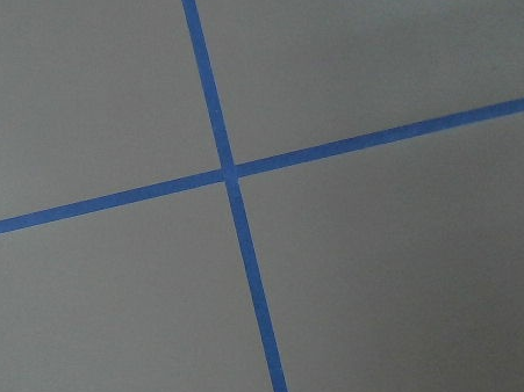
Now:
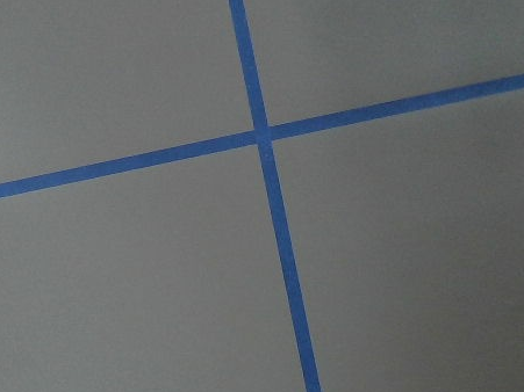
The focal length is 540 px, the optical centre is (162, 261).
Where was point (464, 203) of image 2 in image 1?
[421, 232]
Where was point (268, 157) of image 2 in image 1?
[235, 193]
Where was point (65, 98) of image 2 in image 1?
[44, 142]
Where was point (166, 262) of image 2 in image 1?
[143, 294]
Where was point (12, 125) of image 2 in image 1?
out of view
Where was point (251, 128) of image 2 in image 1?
[218, 166]
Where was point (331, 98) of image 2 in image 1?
[293, 136]
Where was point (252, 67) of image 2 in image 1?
[218, 110]
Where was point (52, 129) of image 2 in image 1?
[33, 171]
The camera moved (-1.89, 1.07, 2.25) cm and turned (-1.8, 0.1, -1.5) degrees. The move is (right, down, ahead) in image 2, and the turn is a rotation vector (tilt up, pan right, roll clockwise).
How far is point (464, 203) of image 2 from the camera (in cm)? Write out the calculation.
In image 1: (421, 232)
Lens distortion: small
Corrected for the turn = (421, 232) rotated by (1.8, -0.1, 1.5) degrees = (421, 222)
Disparity in x = 421 - 464 = -43 px
Pixels from centre = 421 - 162 = 259 px
Depth = (focal length * move right - pixels from centre * move ahead) / disparity = (540 * (-1.89) - 259 * 2.25) / (-43) = (-1020.6 - 582.75) / (-43) = -1603.35 / (-43) = 37.3 cm
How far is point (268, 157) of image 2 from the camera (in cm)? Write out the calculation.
In image 1: (235, 193)
Lens distortion: small
Corrected for the turn = (235, 193) rotated by (1.8, -0.1, 1.5) degrees = (236, 178)
Disparity in x = 236 - 268 = -32 px
Pixels from centre = 236 - 162 = 74 px
Depth = (focal length * move right - pixels from centre * move ahead) / disparity = (540 * (-1.89) - 74 * 2.25) / (-32) = (-1020.6 - 166.5) / (-32) = -1187.1 / (-32) = 37.1 cm
